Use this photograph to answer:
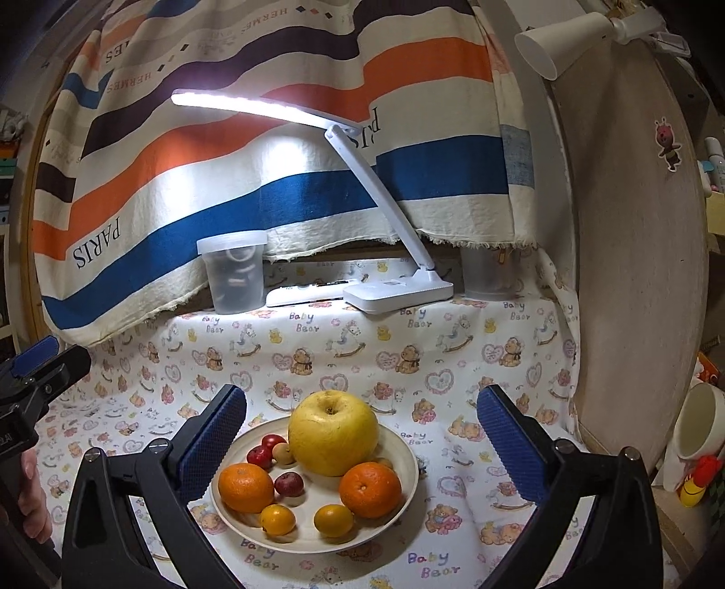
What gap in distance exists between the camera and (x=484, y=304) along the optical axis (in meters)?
0.320

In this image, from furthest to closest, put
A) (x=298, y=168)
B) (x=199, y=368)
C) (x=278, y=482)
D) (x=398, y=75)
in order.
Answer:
1. (x=199, y=368)
2. (x=298, y=168)
3. (x=398, y=75)
4. (x=278, y=482)

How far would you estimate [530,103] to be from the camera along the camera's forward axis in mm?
271

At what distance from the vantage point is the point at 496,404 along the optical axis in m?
0.091

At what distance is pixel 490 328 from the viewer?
0.316 metres

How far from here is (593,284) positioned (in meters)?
0.255

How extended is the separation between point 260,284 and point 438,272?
0.249 m

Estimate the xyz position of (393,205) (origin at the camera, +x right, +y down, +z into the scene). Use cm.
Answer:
(3.7, -12.0, 31.7)

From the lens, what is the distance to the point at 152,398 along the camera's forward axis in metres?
0.355

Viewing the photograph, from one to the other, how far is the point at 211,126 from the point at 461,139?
0.370m

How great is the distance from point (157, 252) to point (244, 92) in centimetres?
27.5

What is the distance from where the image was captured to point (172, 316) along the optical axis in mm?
348

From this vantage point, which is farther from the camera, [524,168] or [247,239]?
[247,239]

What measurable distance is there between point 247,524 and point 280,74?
21.21 inches

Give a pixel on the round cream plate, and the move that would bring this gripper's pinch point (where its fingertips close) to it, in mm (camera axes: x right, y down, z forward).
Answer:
(403, 457), offset (39, 114, 115)

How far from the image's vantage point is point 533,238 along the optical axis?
0.228 m

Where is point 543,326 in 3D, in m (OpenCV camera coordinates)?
(0.237, 0.027, 0.308)

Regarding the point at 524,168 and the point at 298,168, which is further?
the point at 298,168
